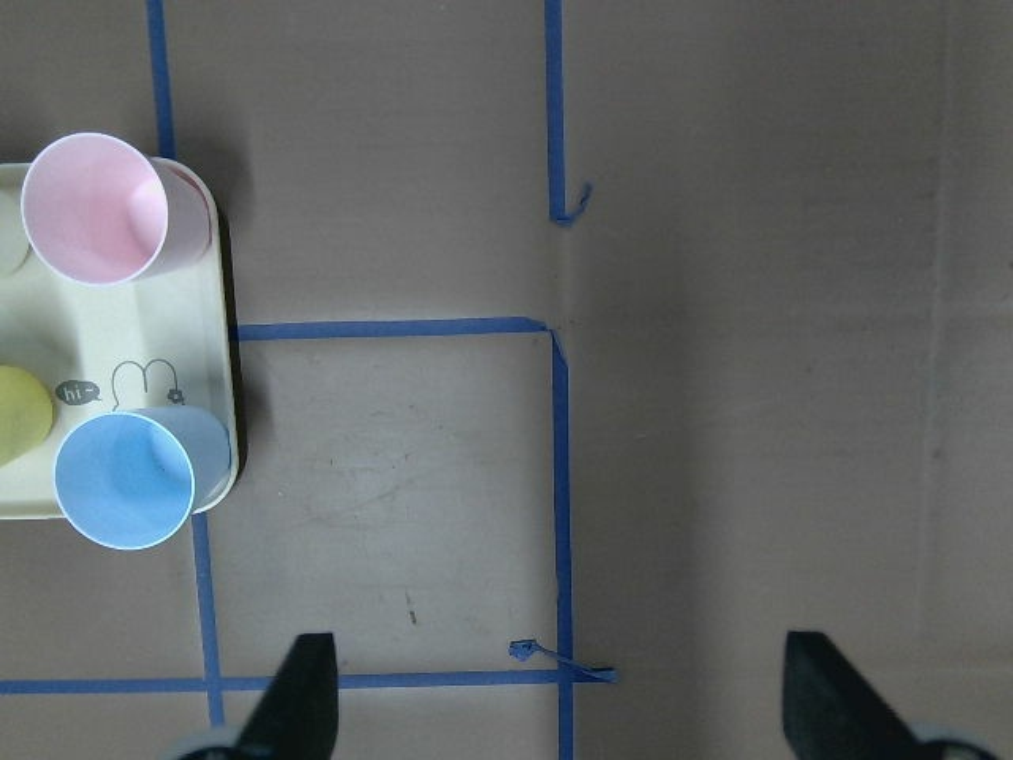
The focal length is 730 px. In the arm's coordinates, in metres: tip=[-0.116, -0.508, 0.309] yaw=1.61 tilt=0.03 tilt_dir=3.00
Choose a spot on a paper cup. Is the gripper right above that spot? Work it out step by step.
Paper cup: at (132, 471)
Where the gripper would land: (531, 428)
Gap right in the picture ~ -0.245 m
Gap up in the picture ~ -0.016 m
Picture right, in the arm's axes = (cos(yaw), sin(yaw)) = (cos(1.61), sin(1.61)) = (-0.039, 0.999)
Picture up, in the arm's axes = (-sin(yaw), cos(yaw)) = (-0.999, -0.039)
Move = gap right * picture right + gap up * picture up = -0.245 * (-0.039, 0.999) + (-0.016) * (-0.999, -0.039) = (0.026, -0.244) m
New position = tip + move = (-0.116, -0.508) + (0.026, -0.244) = (-0.090, -0.752) m
Distance to move = sqrt(0.026**2 + (-0.244)**2) = 0.245 m
Lined up (within 0.02 m)? 0.245 >= 0.02, so no
